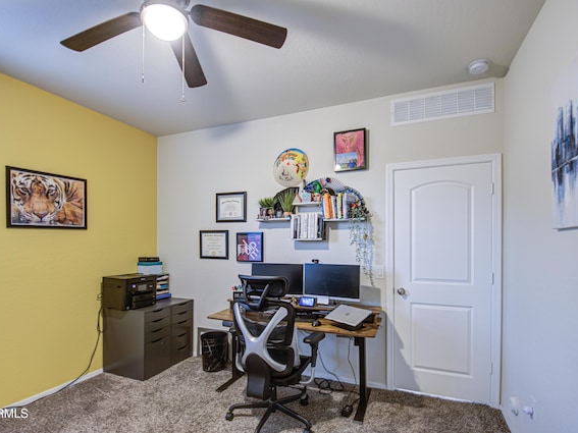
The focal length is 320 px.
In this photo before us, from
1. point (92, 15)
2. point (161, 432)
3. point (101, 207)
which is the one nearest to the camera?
point (92, 15)

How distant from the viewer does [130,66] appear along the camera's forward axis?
243 cm

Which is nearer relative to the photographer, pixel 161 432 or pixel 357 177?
pixel 161 432

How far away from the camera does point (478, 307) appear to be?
8.67 feet

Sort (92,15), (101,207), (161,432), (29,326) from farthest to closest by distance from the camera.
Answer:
1. (101,207)
2. (29,326)
3. (161,432)
4. (92,15)

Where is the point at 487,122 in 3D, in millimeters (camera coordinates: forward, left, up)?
(2671, -1659, 784)

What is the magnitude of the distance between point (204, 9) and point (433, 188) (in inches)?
88.6

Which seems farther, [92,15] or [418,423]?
[418,423]

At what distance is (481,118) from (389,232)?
1.22 meters

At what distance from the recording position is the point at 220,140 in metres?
3.74

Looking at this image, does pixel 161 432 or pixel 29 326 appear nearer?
pixel 161 432

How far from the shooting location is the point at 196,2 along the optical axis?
1792 millimetres

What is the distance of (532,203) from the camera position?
6.48 ft

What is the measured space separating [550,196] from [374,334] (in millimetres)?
1399

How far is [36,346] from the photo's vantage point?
2.69 metres

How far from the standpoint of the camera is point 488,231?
2.63m

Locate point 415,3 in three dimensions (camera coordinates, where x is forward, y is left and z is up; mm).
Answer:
(1815, -720, 1215)

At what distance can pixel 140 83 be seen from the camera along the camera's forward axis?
269 centimetres

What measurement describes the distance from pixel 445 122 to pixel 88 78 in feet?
10.1

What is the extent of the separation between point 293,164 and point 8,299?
2731mm

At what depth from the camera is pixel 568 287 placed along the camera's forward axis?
1467 mm

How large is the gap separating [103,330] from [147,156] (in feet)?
6.82

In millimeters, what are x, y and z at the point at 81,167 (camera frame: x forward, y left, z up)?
(3141, 2102, 494)
